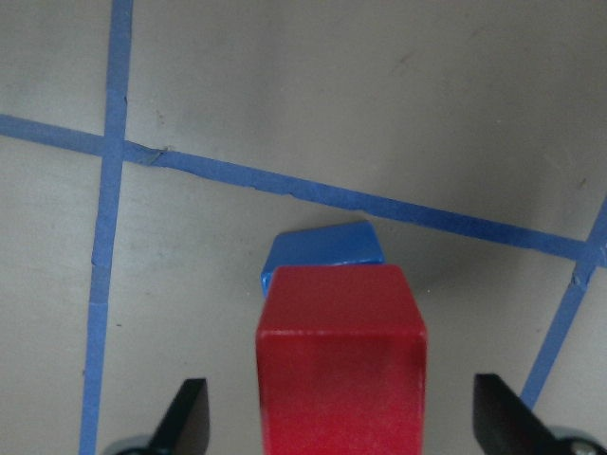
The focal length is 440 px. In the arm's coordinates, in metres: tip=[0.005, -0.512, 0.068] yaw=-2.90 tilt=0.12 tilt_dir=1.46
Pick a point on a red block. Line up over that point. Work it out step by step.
Red block: pixel (342, 329)
Going straight down, the gripper lands at: (337, 386)
Offset right in the picture ≈ 0.001 m
Offset up in the picture ≈ 0.038 m
Picture right, in the arm's axes = (cos(yaw), sin(yaw)) = (cos(-2.90), sin(-2.90)) = (-0.971, -0.239)
Picture up, in the arm's axes = (-sin(yaw), cos(yaw)) = (0.239, -0.971)
Move = offset right * picture right + offset up * picture up = 0.001 * (-0.971, -0.239) + 0.038 * (0.239, -0.971) = (0.008, -0.037) m
New position = tip + move = (0.005, -0.512) + (0.008, -0.037) = (0.013, -0.549) m
Distance to move = sqrt(0.008^2 + (-0.037)^2) = 0.038 m
Lined up before moving (within 0.02 m)? 0.038 >= 0.02, so no
